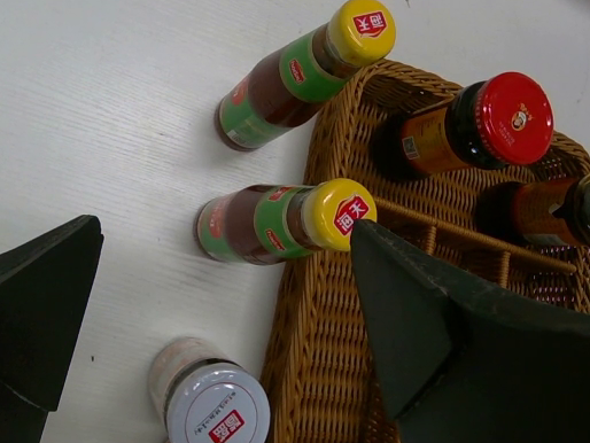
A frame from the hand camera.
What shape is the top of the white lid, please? The top of the white lid is round.
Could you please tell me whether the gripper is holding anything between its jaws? No, the gripper's jaws are open and nothing is held between them.
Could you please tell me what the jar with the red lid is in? The wicker basket
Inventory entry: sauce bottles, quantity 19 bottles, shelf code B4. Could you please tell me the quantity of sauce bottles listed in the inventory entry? 19 bottles
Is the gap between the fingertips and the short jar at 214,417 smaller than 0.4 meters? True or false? true
